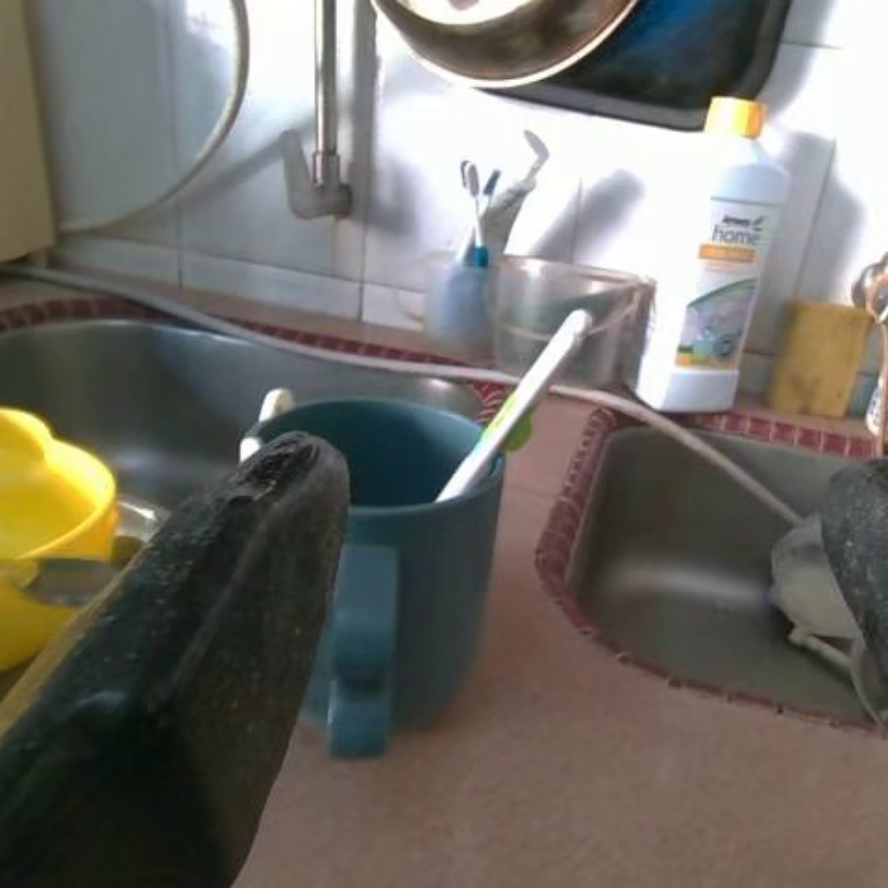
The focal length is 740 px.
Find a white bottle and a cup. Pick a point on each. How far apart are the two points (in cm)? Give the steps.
White bottle: at (687, 374), depth ~ 56.9 cm
Cup: at (411, 443), depth ~ 27.7 cm
Offset across the image ~ 17.1 cm
Depth offset = 56.9 - 27.7 = 29.2 cm
Total distance = sqrt(offset across the image**2 + depth offset**2) = sqrt(17.1**2 + 29.2**2) = 33.8 cm
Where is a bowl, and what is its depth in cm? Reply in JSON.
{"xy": [24, 494], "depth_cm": 28.7}
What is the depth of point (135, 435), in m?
0.674
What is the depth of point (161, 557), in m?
0.066
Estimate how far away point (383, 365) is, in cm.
61.4
